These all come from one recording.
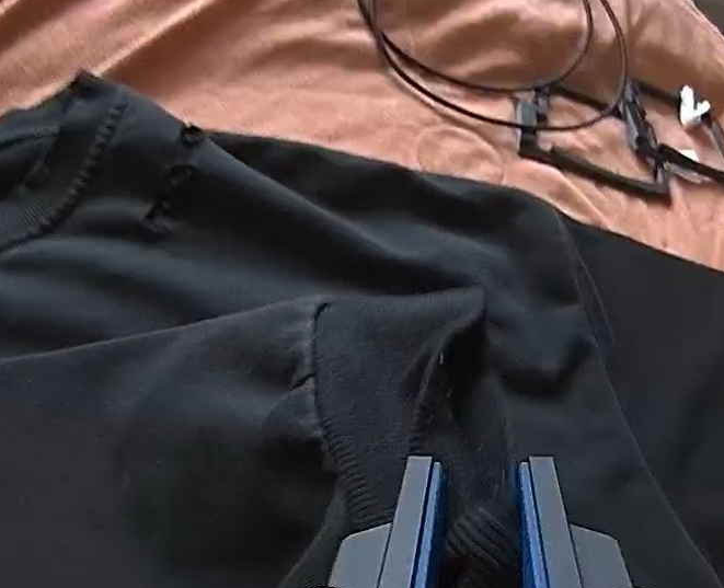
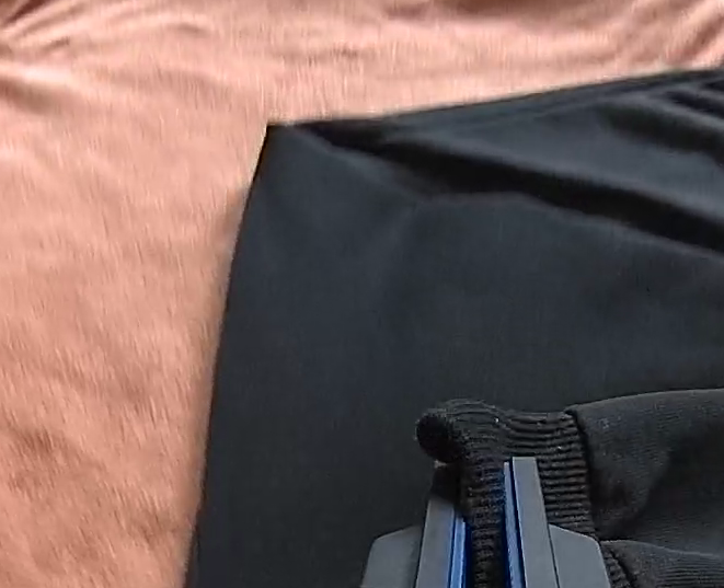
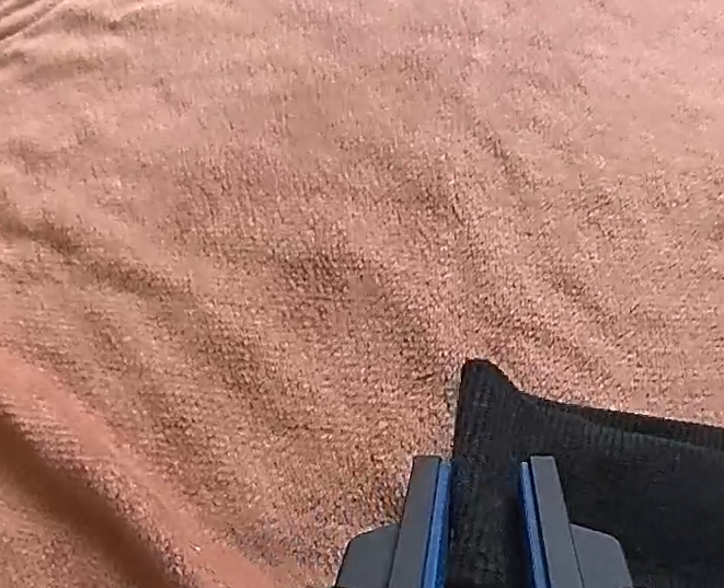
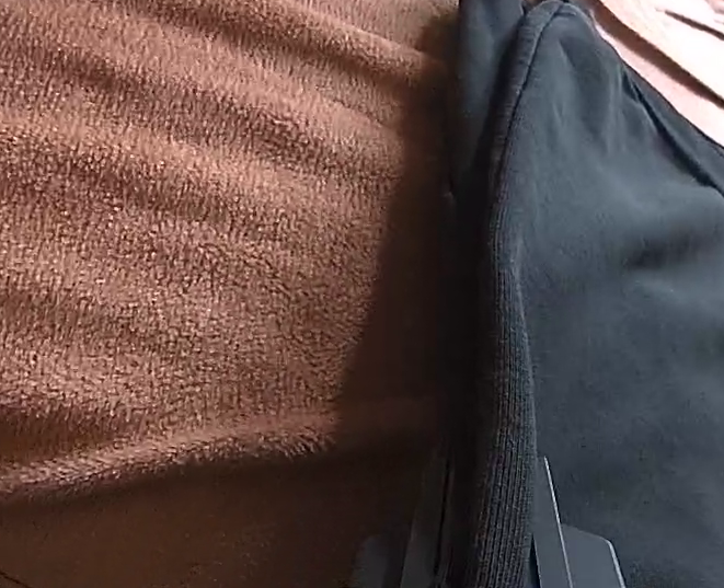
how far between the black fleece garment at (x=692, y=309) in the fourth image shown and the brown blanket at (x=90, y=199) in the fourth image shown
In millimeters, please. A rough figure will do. 216 millimetres.
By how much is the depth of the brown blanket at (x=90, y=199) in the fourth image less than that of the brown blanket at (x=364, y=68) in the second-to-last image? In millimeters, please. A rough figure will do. 66 millimetres.
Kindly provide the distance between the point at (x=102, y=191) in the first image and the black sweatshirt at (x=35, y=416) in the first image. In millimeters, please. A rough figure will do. 116 millimetres.
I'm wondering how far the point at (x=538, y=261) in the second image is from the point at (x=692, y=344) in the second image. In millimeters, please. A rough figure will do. 54 millimetres.
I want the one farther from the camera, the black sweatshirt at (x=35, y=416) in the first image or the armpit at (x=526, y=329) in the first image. The armpit.
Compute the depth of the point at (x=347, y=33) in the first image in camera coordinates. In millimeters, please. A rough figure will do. 399 millimetres.
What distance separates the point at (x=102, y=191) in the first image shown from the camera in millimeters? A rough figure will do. 289 millimetres.
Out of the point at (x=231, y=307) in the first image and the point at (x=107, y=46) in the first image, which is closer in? The point at (x=231, y=307) in the first image.
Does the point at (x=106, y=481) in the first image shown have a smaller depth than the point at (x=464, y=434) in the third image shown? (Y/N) N.
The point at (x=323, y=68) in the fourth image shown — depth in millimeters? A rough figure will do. 195 millimetres.
